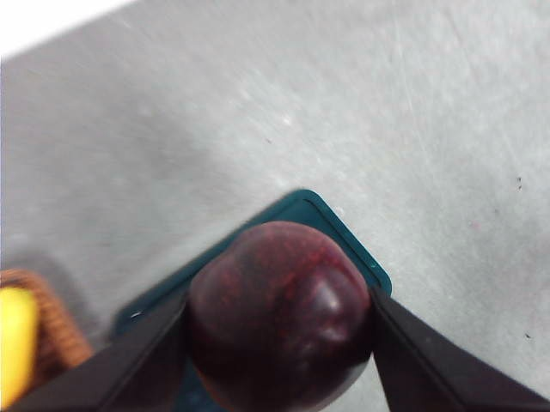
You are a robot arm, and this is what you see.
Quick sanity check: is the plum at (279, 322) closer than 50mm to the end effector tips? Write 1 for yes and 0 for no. 1
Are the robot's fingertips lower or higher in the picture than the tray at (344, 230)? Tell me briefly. The robot's fingertips are lower in the picture.
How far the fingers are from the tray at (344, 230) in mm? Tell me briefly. Straight-line range from the fingertips to the tray at (344, 230): 342mm.
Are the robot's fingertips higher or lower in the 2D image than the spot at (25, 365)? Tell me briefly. In the 2D image, the robot's fingertips appear higher than the spot at (25, 365).
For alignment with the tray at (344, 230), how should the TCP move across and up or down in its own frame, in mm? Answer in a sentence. To center the tray at (344, 230) on the tool axis, the gripper moves 72mm to the right and 115mm down.
